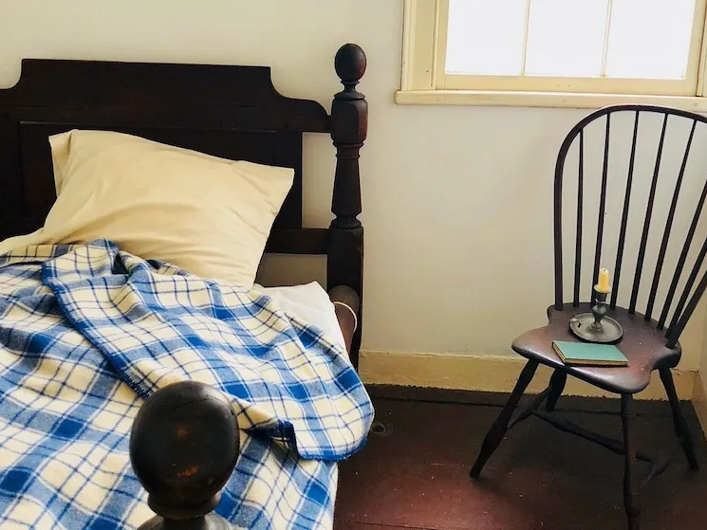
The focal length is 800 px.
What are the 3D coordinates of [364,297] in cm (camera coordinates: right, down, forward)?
(3, 10, 242)

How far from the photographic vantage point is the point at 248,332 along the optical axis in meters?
1.69

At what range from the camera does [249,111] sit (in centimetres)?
215

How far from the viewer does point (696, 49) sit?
7.15ft

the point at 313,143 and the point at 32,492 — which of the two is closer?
the point at 32,492

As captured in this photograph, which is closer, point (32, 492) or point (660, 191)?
point (32, 492)

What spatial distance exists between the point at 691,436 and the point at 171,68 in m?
1.70

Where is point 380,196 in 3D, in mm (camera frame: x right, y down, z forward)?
(77, -197, 2313)

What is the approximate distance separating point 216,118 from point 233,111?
5cm

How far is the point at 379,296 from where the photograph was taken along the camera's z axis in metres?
2.42

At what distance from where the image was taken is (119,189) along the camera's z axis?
1964 mm

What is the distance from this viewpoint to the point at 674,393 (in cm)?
202

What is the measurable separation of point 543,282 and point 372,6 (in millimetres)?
930

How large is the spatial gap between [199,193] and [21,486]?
101 centimetres

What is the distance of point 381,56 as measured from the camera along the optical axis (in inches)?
86.7

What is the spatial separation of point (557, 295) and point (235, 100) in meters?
1.00

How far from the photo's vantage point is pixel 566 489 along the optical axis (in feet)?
6.62

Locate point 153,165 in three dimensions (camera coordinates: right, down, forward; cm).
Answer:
(-50, -25, 200)

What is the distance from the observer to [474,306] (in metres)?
2.41

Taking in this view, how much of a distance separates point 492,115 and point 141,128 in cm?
97

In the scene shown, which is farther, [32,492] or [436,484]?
[436,484]
